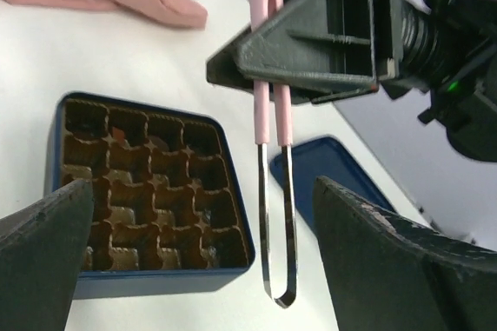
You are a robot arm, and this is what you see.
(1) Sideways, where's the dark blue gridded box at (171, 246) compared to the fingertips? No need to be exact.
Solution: left by 31 millimetres
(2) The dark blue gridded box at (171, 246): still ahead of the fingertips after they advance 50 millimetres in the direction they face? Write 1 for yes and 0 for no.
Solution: 1
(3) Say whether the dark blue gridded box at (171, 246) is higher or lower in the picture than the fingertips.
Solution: lower
